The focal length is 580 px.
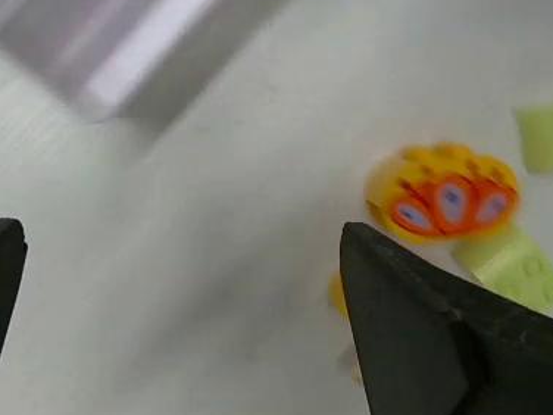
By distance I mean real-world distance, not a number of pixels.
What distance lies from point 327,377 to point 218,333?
62 millimetres

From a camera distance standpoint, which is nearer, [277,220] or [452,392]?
[452,392]

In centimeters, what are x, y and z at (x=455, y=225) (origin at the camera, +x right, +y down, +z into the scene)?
(8.1, 0.8, 27.9)

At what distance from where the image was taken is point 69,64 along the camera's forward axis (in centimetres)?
27.2

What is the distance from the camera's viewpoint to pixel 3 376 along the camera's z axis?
296 mm

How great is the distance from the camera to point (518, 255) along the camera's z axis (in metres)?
0.296

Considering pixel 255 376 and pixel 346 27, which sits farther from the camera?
pixel 255 376

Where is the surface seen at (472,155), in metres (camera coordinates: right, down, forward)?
(0.091, -0.025, 0.283)

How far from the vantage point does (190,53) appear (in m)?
0.279

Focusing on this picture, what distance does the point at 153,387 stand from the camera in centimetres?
30.6

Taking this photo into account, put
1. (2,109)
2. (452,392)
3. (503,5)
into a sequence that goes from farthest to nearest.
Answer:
(503,5) → (2,109) → (452,392)

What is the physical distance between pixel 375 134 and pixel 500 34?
0.079 m

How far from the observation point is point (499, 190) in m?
0.277

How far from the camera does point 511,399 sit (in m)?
0.072

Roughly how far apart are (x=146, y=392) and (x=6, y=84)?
17.6cm

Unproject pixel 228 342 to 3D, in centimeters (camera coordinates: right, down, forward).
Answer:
(-2.6, 7.0, 30.7)

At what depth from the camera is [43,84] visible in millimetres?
275

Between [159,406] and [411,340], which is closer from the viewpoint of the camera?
[411,340]

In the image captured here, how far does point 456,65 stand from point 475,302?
227 millimetres

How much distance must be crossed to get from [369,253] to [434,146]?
0.188 metres

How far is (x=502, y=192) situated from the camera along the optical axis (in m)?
0.278

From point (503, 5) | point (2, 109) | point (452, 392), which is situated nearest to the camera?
point (452, 392)

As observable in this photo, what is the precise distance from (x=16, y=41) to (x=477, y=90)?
0.232 m
